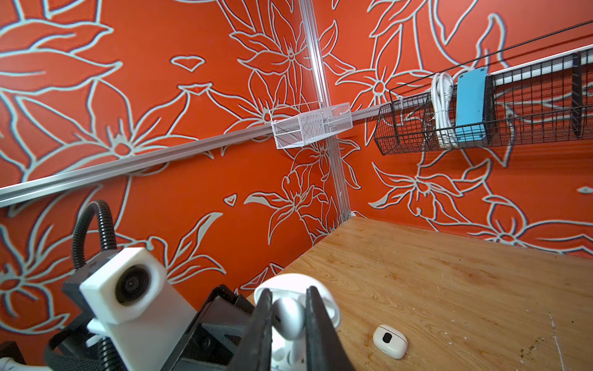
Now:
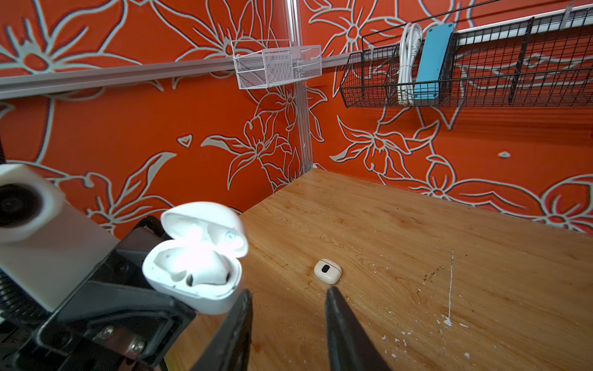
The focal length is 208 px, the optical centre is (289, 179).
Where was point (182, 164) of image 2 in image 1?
[227, 223]
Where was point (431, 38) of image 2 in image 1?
[464, 83]
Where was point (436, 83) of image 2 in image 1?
[481, 124]
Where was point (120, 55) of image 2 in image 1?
[183, 135]
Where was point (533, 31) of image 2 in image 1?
[582, 63]
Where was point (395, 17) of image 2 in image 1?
[420, 69]
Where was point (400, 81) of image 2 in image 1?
[438, 125]
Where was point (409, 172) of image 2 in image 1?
[465, 215]
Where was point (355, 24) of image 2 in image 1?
[380, 80]
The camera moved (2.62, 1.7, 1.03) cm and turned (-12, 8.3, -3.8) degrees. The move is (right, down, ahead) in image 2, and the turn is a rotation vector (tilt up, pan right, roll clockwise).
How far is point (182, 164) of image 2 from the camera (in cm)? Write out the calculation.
Match in image 1: (227, 223)
Lens distortion: small
Without the rotation = (227, 223) rotated by (12, -8.3, 3.8) degrees = (193, 175)
Shift in x = 193 - 182 = 11 px
Pixels from centre = 193 - 289 = -96 px
Depth = (focal length * move right - pixels from centre * move ahead) / shift = (208 * 2.62 - (-96) * 1.03) / 11 = (544.96 - (-98.88)) / 11 = 643.84 / 11 = 58.5 cm
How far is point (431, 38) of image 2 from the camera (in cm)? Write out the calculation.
Match in image 1: (464, 83)
Lens distortion: small, but non-square pixels can throw off triangulation
Depth ~ 45.8 cm
